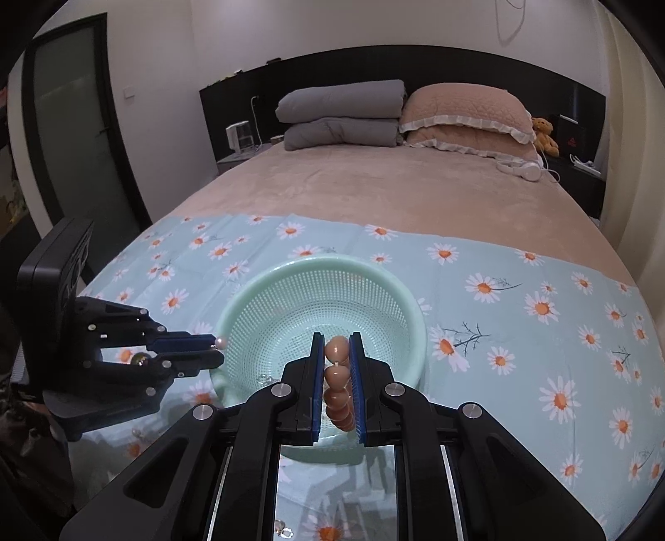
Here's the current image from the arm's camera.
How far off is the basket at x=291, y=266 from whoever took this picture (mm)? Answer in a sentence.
It's roughly 300 millimeters from the lens.
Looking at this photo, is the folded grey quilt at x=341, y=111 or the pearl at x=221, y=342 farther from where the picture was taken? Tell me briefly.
The folded grey quilt.
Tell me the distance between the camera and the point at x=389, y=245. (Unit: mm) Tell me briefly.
Depth: 446 millimeters.
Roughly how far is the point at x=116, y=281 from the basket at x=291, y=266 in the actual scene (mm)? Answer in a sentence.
They're about 532 millimeters apart.
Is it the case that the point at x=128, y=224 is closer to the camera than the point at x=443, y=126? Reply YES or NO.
NO.
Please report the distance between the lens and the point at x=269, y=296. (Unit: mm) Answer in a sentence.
It's 302 millimeters away.
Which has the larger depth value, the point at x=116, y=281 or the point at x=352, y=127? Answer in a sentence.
The point at x=352, y=127 is more distant.
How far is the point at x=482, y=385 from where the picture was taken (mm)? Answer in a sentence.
I'd estimate 230 millimeters.
